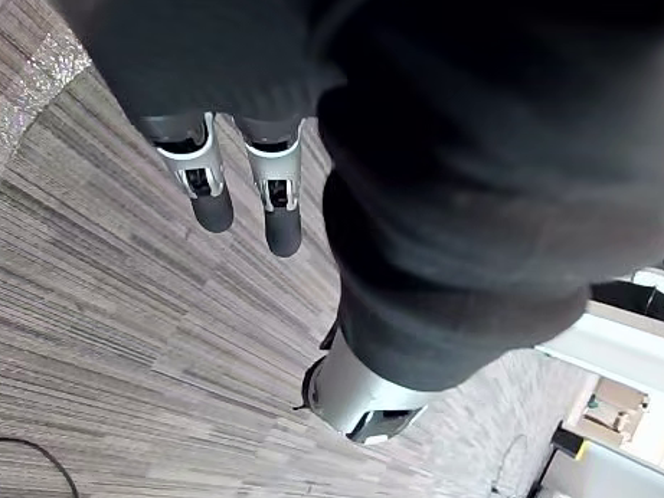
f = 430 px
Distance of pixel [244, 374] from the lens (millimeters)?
1023
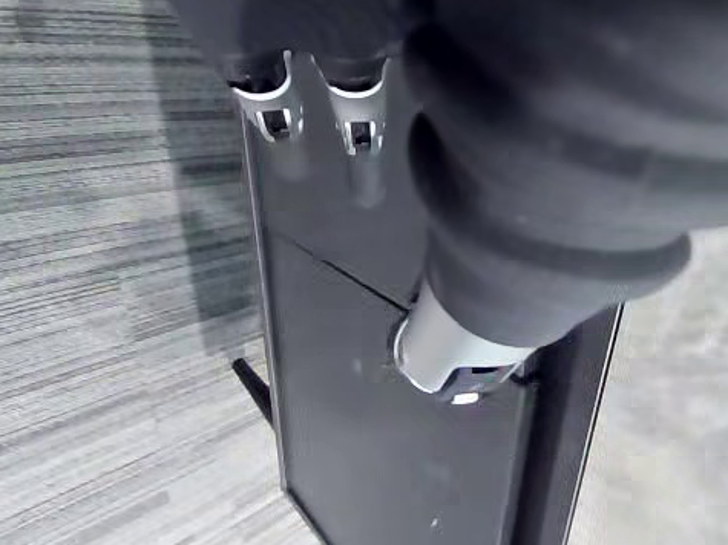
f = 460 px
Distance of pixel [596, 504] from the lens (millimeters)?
202
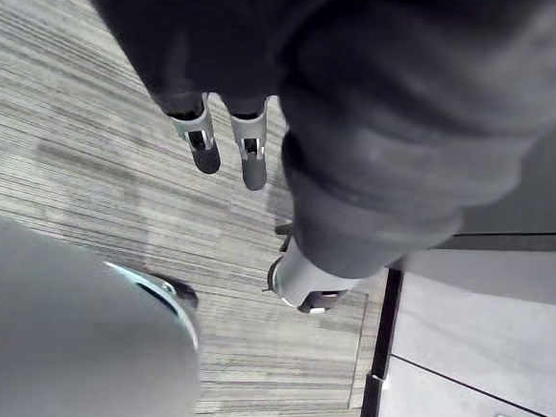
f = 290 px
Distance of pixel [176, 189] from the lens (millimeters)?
555
